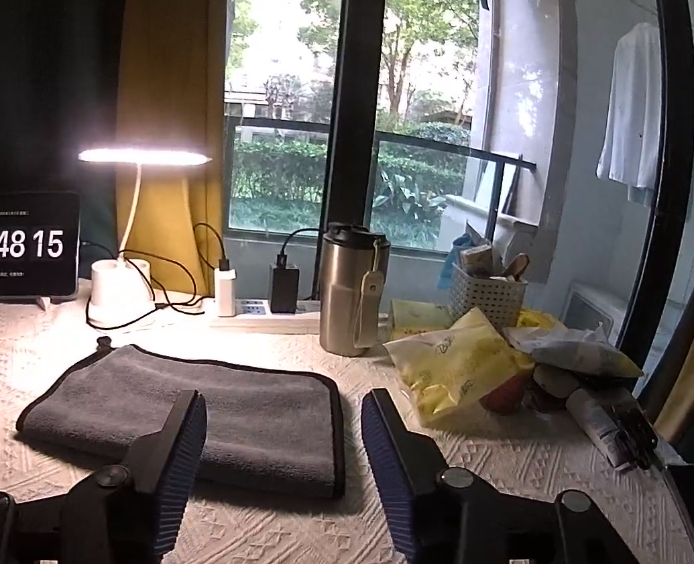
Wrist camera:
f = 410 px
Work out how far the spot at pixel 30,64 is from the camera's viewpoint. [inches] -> 18.2 inches
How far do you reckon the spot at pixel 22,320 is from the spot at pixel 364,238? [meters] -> 0.507 meters
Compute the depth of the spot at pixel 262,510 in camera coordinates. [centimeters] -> 28.3 centimeters
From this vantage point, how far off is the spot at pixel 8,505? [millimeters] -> 53 millimeters
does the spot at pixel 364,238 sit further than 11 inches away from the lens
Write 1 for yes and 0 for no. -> 1
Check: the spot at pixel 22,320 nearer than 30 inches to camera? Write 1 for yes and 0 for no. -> 1
